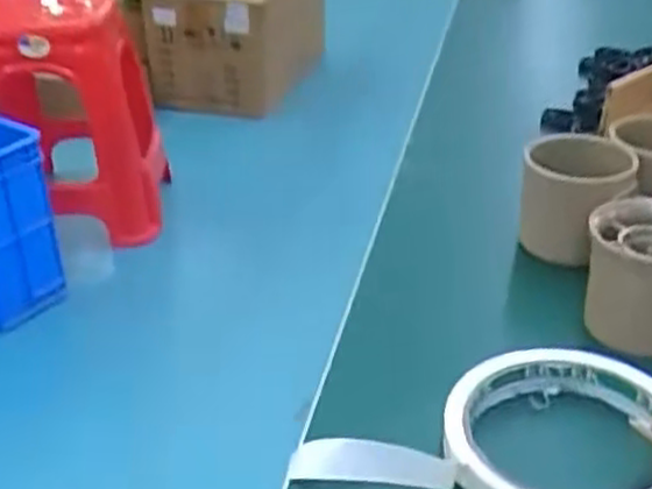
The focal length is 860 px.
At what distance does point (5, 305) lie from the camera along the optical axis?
1.511 m

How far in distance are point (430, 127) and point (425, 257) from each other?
0.370m

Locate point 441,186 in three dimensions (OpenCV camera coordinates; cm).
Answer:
(20.8, -10.4, 154.2)

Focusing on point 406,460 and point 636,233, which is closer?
point 406,460

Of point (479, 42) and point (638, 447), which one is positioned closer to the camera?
point (638, 447)

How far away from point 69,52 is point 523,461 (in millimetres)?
1236

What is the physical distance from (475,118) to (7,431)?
40.25 inches

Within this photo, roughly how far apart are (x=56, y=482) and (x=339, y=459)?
149.5 centimetres

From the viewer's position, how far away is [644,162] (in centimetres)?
43.7

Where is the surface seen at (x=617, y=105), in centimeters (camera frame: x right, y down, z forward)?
(18.2, -8.7, 53.1)

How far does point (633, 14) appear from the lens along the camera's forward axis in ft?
3.950

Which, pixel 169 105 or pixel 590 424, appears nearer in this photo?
pixel 590 424

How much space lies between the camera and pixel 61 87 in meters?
1.641

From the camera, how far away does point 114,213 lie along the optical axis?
1643 millimetres

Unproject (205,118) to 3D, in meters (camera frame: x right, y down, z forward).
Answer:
(-0.283, -0.297, 2.034)

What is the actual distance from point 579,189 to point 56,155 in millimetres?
1658

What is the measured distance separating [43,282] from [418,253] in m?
0.699

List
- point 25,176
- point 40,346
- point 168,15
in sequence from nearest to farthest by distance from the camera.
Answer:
point 25,176, point 40,346, point 168,15

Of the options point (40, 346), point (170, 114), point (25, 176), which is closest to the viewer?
point (25, 176)

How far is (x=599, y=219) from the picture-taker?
1.289 ft

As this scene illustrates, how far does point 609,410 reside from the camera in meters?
0.364

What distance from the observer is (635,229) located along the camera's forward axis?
1.286ft

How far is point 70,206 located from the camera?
1619 mm
